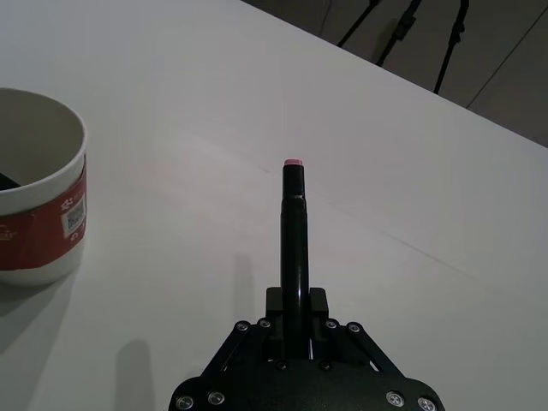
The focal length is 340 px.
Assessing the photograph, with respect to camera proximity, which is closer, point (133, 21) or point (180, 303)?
point (180, 303)

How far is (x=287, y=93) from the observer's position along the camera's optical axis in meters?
0.448

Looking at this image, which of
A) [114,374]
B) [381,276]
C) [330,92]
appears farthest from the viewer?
[330,92]

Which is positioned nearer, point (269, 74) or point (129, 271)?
point (129, 271)

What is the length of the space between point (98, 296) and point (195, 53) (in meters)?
0.324

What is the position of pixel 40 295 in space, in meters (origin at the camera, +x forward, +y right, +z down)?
(0.254, -0.179, 0.067)

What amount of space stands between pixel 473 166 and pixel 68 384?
1.745 ft

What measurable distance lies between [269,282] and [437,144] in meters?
0.343

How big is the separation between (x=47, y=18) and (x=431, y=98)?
562 mm

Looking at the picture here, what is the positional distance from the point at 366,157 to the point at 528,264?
0.776 feet

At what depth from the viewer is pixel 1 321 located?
24.0cm

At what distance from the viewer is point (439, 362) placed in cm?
31.1

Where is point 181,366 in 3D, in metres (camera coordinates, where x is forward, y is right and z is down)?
(0.256, -0.072, 0.122)

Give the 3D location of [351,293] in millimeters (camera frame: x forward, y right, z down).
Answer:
(321, 72, 82)

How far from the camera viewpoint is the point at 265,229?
1.066 ft

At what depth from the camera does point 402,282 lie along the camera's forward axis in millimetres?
341

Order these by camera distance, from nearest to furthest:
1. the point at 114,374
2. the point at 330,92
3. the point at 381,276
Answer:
the point at 114,374 → the point at 381,276 → the point at 330,92

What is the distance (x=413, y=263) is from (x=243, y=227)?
0.609 ft

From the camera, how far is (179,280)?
285 millimetres

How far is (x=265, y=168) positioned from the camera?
0.364 metres

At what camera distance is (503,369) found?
1.066 ft

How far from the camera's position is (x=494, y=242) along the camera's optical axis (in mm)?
409

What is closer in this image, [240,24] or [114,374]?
[114,374]
